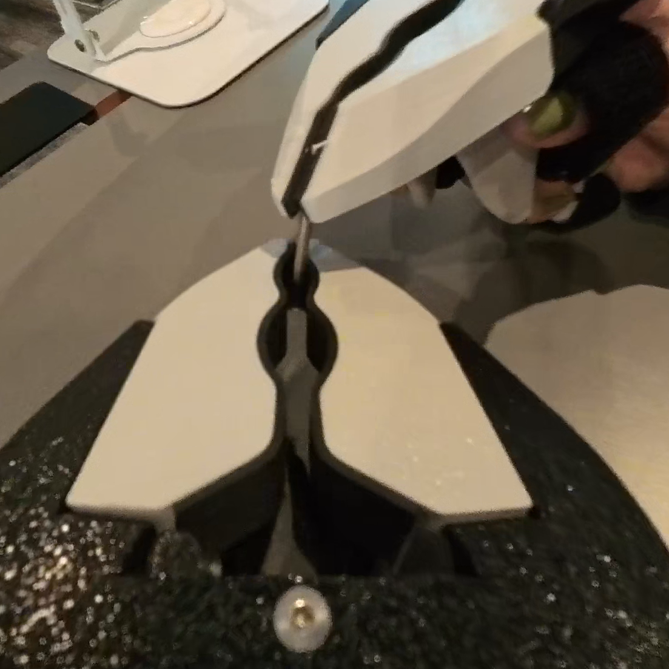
Q1. I'd like the distance from the camera to the thin metal screw at x=301, y=232.
A1. 11.0 centimetres

Q2. From this vantage point, how far off is the spot at pixel x=8, y=14?
A2. 232.0 centimetres

Q3. How far off is the spot at pixel x=34, y=487 from whoever took this picture?
A3. 6.6 centimetres

Q4. i need the depth for the spot at pixel x=350, y=161
A4. 9.6 centimetres

Q5. Find the real distance, not the image one, between the thin metal screw at x=301, y=232 and the spot at pixel x=14, y=416.
A5. 17.1 centimetres

